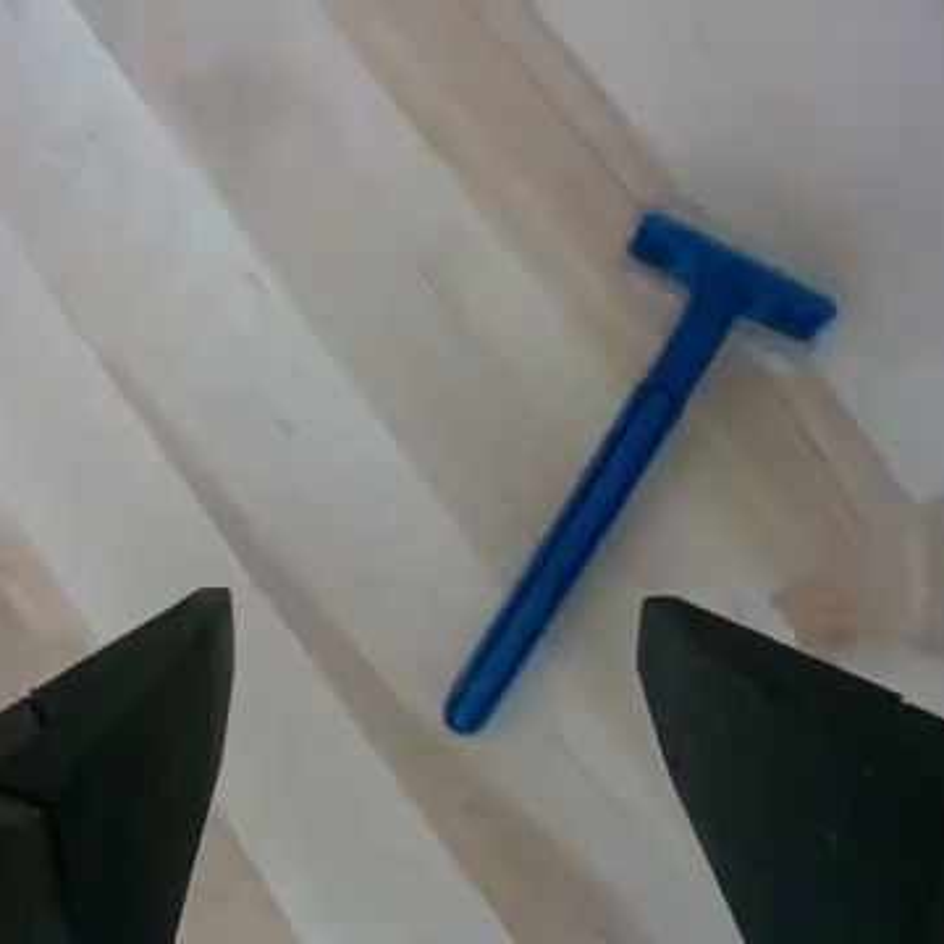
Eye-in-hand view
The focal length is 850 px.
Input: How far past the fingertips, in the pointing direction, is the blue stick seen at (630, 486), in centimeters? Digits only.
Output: 6.4
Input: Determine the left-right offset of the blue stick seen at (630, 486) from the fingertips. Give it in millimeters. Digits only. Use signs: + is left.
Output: -44
